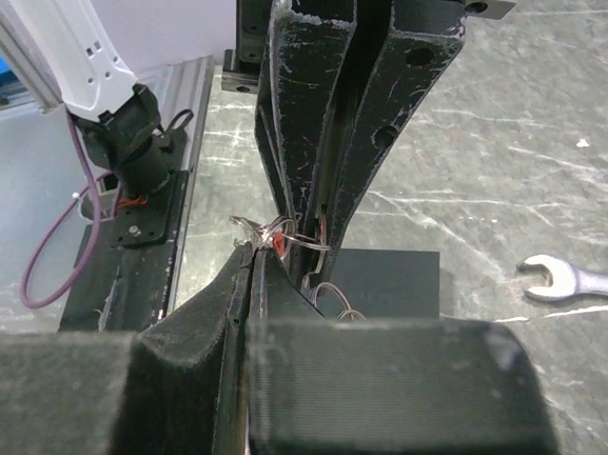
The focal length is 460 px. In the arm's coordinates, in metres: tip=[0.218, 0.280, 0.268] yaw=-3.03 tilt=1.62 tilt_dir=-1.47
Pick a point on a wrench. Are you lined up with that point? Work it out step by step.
Wrench: at (570, 281)
Going straight down, the gripper lands: below the image
Offset right in the image ≈ 0.192 m
Offset up in the image ≈ 0.116 m
Image right, in the arm's axes = (cos(yaw), sin(yaw)) = (cos(-3.03), sin(-3.03)) = (-0.994, -0.111)
Image up, in the arm's axes = (-sin(yaw), cos(yaw)) = (0.111, -0.994)
Move = offset right * image right + offset up * image up = 0.192 * (-0.994, -0.111) + 0.116 * (0.111, -0.994) = (-0.178, -0.137) m
Goal = tip + move = (0.218, 0.280) + (-0.178, -0.137) = (0.040, 0.143) m
Distance to move = sqrt((-0.178)^2 + (-0.137)^2) = 0.225 m
Lined up (within 0.02 m)? 0.225 >= 0.02, so no
